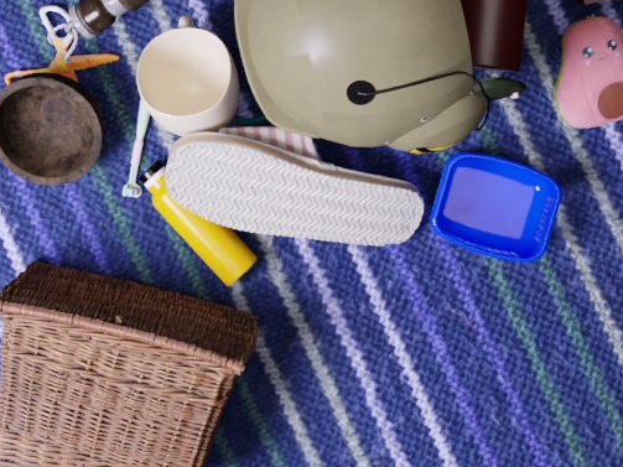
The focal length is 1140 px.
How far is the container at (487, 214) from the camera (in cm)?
113.2
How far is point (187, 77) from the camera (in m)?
1.10
